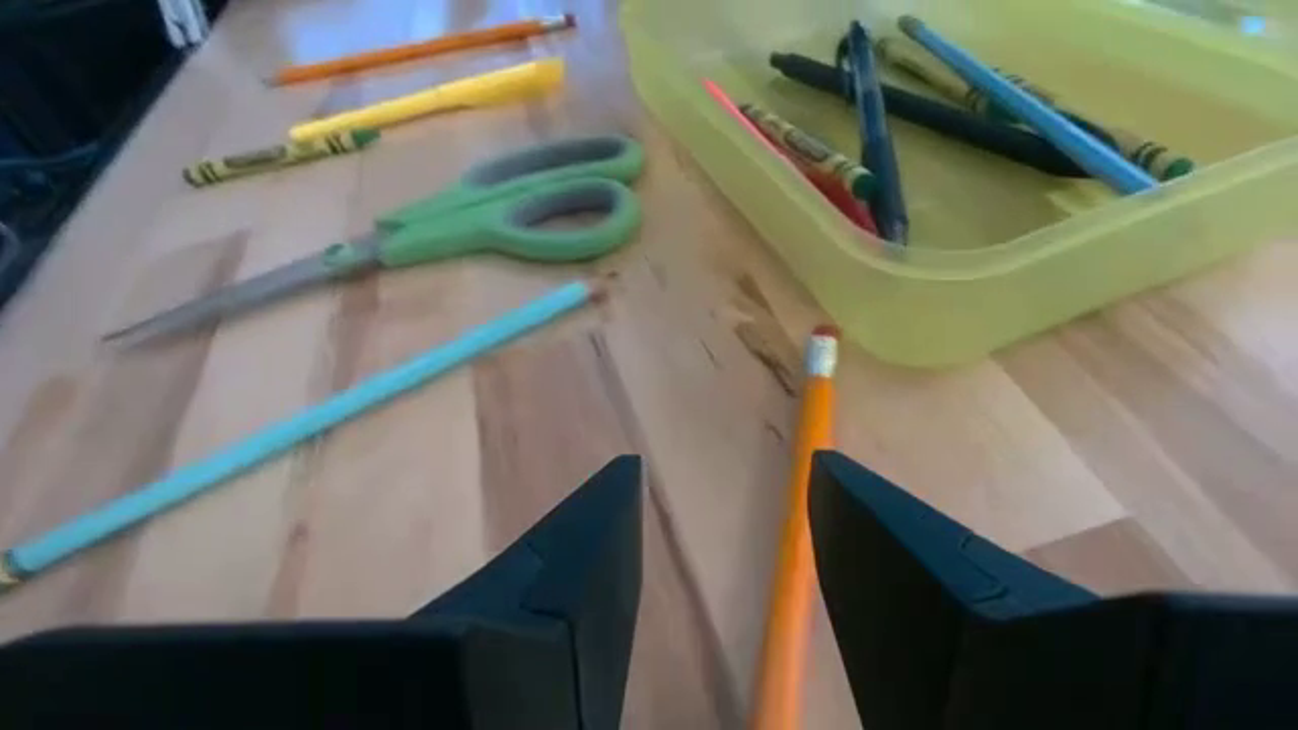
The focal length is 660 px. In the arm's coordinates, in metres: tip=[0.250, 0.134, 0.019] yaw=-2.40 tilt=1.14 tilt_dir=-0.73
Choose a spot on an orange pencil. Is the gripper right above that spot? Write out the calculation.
Orange pencil: pixel (794, 546)
Going straight down, the gripper lands at: (752, 582)
Offset right in the picture ~ 0.010 m
Offset up in the picture ~ 0.006 m
Picture right, in the arm's axes = (cos(yaw), sin(yaw)) = (cos(-2.40), sin(-2.40)) = (-0.737, -0.675)
Picture up, in the arm's axes = (-sin(yaw), cos(yaw)) = (0.675, -0.737)
Move = offset right * picture right + offset up * picture up = 0.010 * (-0.737, -0.675) + 0.006 * (0.675, -0.737) = (-0.003, -0.011) m
Goal = tip + move = (0.250, 0.134) + (-0.003, -0.011) = (0.247, 0.123) m
Distance to move = sqrt((-0.003)**2 + (-0.011)**2) = 0.011 m
Lined up (within 0.02 m)? 0.011 < 0.02, so yes
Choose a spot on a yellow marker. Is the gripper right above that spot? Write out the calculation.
Yellow marker: pixel (422, 100)
Going straight down, the gripper lands at: (752, 582)
Offset right in the picture ~ -0.136 m
Offset up in the picture ~ 0.255 m
Picture right, in the arm's axes = (cos(yaw), sin(yaw)) = (cos(-2.40), sin(-2.40)) = (-0.737, -0.675)
Picture up, in the arm's axes = (-sin(yaw), cos(yaw)) = (0.675, -0.737)
Move = offset right * picture right + offset up * picture up = -0.136 * (-0.737, -0.675) + 0.255 * (0.675, -0.737) = (0.272, -0.096) m
Goal = tip + move = (0.250, 0.134) + (0.272, -0.096) = (0.522, 0.038) m
Distance to move = sqrt(0.272**2 + (-0.096)**2) = 0.288 m
Lined up (within 0.02 m)? 0.288 >= 0.02, so no
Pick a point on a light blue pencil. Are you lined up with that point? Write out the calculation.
Light blue pencil: pixel (284, 430)
Going straight down, the gripper lands at: (752, 582)
Offset right in the picture ~ -0.128 m
Offset up in the picture ~ 0.053 m
Picture right, in the arm's axes = (cos(yaw), sin(yaw)) = (cos(-2.40), sin(-2.40)) = (-0.737, -0.675)
Picture up, in the arm's axes = (-sin(yaw), cos(yaw)) = (0.675, -0.737)
Move = offset right * picture right + offset up * picture up = -0.128 * (-0.737, -0.675) + 0.053 * (0.675, -0.737) = (0.130, 0.047) m
Goal = tip + move = (0.250, 0.134) + (0.130, 0.047) = (0.380, 0.181) m
Distance to move = sqrt(0.130**2 + 0.047**2) = 0.138 m
Lined up (within 0.02 m)? 0.138 >= 0.02, so no
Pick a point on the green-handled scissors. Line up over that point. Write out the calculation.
Green-handled scissors: pixel (422, 230)
Going straight down, the gripper lands at: (752, 582)
Offset right in the picture ~ -0.107 m
Offset up in the picture ~ 0.141 m
Picture right, in the arm's axes = (cos(yaw), sin(yaw)) = (cos(-2.40), sin(-2.40)) = (-0.737, -0.675)
Picture up, in the arm's axes = (-sin(yaw), cos(yaw)) = (0.675, -0.737)
Move = offset right * picture right + offset up * picture up = -0.107 * (-0.737, -0.675) + 0.141 * (0.675, -0.737) = (0.174, -0.032) m
Goal = tip + move = (0.250, 0.134) + (0.174, -0.032) = (0.424, 0.102) m
Distance to move = sqrt(0.174**2 + (-0.032)**2) = 0.177 m
Already lined up (within 0.02 m)? 0.177 >= 0.02, so no
